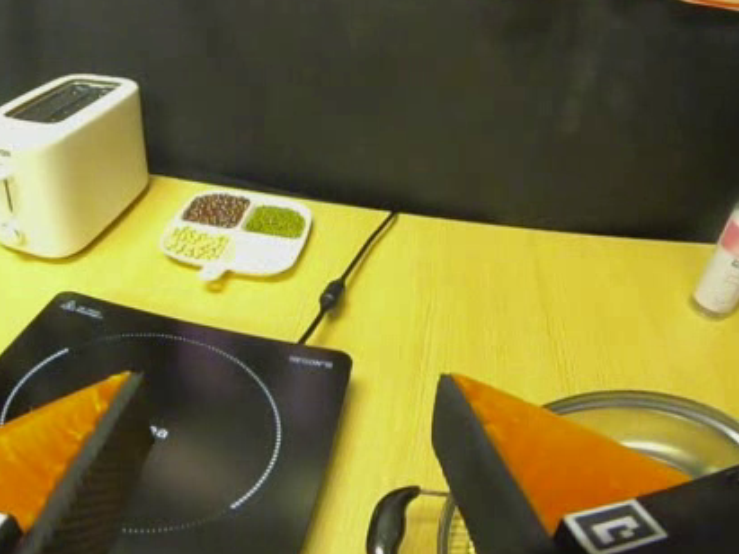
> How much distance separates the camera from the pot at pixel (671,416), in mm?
Approximately 385 mm.
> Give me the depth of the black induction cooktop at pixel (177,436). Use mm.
360 mm, roughly.
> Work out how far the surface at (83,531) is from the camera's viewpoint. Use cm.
I'd estimate 9.5 cm.
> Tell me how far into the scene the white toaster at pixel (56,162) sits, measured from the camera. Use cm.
It's roughly 48.5 cm from the lens.
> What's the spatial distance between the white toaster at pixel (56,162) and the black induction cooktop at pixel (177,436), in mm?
Straight line: 326 mm.
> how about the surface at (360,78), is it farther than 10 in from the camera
yes
